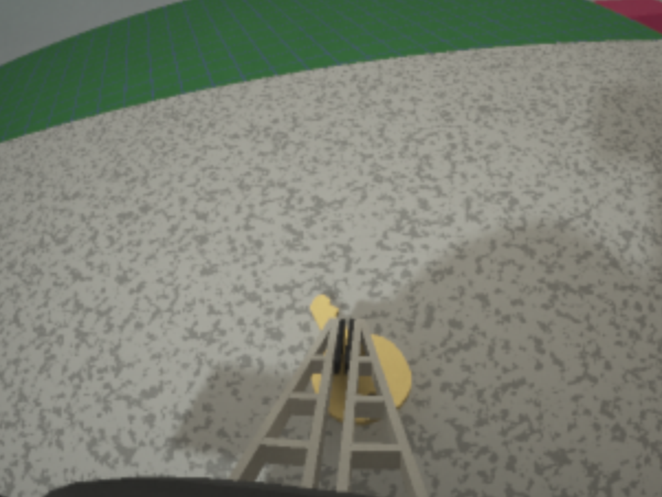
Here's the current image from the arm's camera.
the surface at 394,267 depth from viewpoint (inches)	6
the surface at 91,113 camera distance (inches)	11
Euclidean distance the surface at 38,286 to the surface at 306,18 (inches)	11
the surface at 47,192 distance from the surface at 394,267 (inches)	7
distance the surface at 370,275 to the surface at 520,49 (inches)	8
